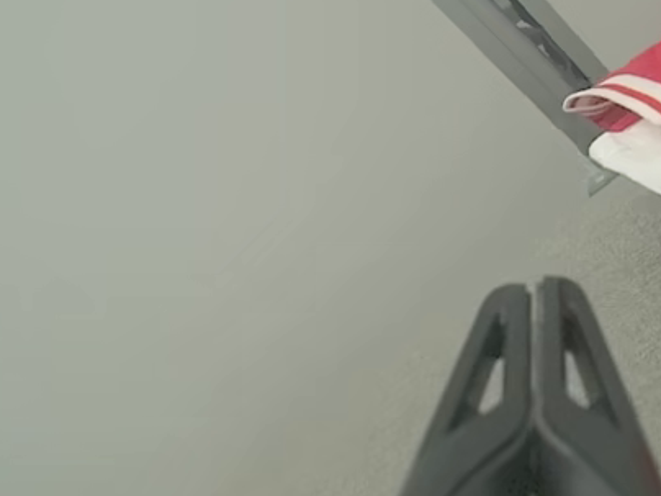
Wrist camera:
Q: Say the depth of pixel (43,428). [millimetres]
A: That's 986 millimetres.
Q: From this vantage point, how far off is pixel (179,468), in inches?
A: Around 38.9 inches.
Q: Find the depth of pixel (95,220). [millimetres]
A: 854 millimetres.
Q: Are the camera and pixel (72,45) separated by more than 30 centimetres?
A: Yes
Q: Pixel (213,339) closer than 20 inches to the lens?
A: No
